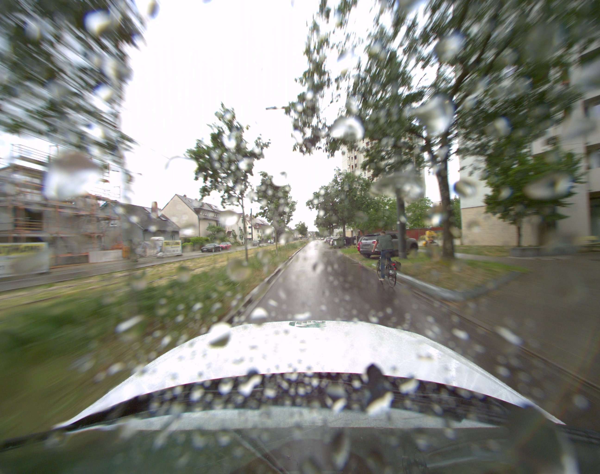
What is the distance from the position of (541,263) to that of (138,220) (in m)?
41.9

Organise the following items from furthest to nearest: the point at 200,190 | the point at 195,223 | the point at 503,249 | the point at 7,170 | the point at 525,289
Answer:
the point at 195,223 → the point at 7,170 → the point at 503,249 → the point at 200,190 → the point at 525,289

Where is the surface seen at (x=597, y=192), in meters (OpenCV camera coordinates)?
(17.08, -2.48, 13.07)

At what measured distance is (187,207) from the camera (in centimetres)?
4832

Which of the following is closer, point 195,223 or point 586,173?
point 586,173

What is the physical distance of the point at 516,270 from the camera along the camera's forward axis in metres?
7.01

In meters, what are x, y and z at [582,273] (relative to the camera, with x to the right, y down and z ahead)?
(7.68, 1.04, 6.20)

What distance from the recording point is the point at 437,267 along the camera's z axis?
731 cm

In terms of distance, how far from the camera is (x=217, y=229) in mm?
49389

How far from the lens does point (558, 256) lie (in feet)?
31.6

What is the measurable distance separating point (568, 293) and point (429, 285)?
2578 millimetres

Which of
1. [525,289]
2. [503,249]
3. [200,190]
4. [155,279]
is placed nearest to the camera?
[525,289]

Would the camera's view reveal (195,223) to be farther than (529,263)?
Yes

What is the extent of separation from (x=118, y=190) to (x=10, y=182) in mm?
10740

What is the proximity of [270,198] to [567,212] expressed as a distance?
1813 centimetres

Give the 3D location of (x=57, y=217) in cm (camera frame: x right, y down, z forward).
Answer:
(-2429, -173, 2214)

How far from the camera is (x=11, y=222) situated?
16.4 meters

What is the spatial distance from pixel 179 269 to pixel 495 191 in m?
17.5

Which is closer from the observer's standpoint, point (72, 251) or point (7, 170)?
point (7, 170)

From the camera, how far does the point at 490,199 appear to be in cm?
1178

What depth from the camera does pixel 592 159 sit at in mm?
13228

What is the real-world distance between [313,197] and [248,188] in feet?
73.0

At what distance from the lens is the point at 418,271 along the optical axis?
726 cm
